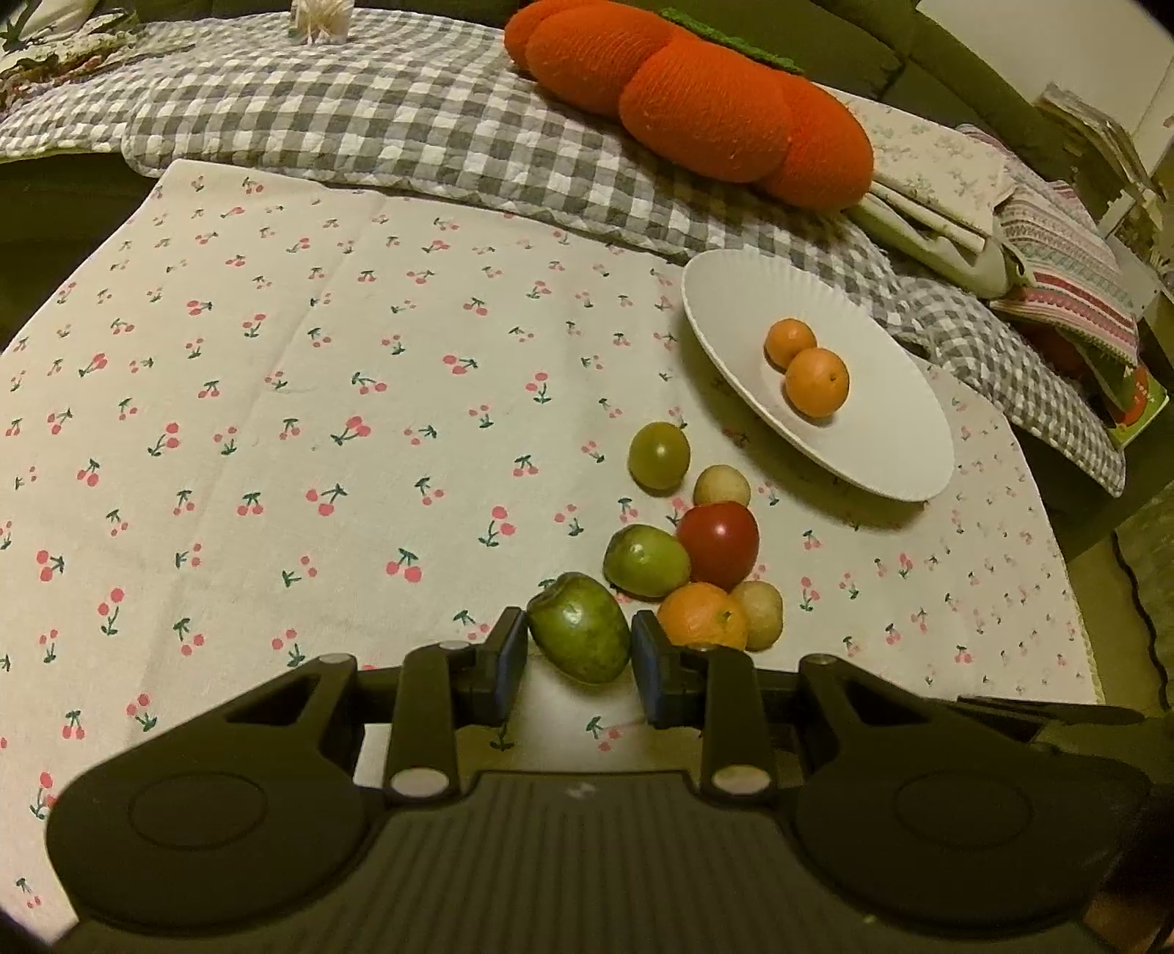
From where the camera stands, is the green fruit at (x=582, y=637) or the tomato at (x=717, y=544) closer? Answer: The green fruit.
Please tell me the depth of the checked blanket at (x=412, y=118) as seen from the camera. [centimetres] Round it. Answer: ~31 centimetres.
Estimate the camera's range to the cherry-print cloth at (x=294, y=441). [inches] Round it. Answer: ~8 inches.
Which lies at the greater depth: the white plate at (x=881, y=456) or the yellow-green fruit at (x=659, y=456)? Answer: The white plate.
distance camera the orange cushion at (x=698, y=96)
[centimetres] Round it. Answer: ~30 centimetres.
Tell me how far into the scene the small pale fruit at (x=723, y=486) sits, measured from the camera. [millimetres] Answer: ~244 millimetres.
